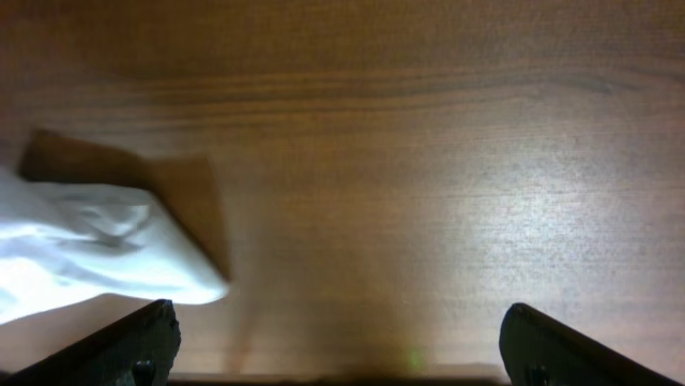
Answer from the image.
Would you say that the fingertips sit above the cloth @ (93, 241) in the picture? no
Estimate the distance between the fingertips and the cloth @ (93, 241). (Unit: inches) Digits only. 11.5
